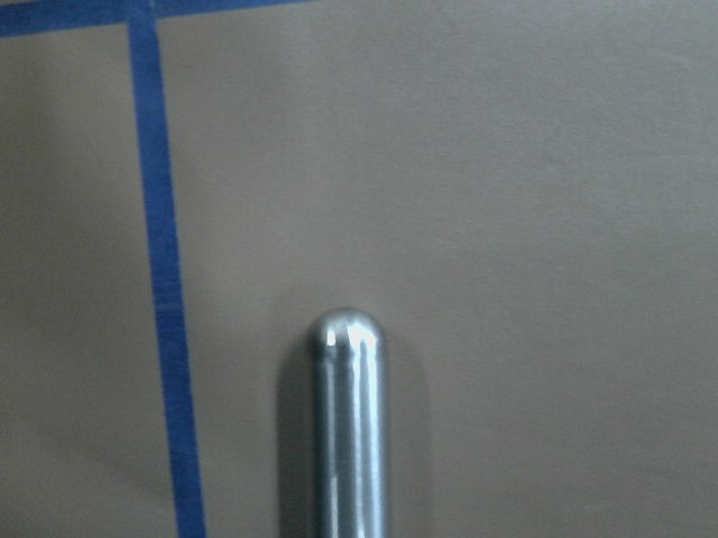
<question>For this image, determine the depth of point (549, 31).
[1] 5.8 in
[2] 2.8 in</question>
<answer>1</answer>
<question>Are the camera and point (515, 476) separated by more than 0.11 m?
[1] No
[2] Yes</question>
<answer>2</answer>
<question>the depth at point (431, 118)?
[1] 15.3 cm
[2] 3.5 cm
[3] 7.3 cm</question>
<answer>1</answer>
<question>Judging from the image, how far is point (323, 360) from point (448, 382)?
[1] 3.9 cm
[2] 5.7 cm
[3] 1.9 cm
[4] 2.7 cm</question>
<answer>1</answer>
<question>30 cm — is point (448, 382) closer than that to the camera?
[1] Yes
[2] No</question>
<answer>1</answer>
